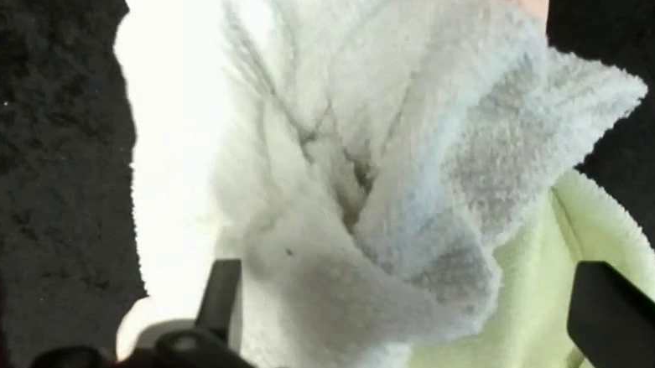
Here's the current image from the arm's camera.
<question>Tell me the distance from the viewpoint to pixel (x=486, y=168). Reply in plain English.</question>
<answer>Roughly 162 mm.</answer>
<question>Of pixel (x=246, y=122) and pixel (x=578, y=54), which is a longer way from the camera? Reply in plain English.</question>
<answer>Pixel (x=578, y=54) is farther.</answer>
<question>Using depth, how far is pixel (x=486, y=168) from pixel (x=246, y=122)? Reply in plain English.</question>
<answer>Roughly 66 mm.</answer>
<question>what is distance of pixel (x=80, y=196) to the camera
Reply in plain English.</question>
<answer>319 mm, roughly.</answer>
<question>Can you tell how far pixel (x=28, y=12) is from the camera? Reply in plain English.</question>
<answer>I'd say 297 mm.</answer>
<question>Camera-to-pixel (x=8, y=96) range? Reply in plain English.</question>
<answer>Depth: 305 mm.</answer>
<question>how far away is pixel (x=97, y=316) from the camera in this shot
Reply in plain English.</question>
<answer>Maybe 334 mm.</answer>
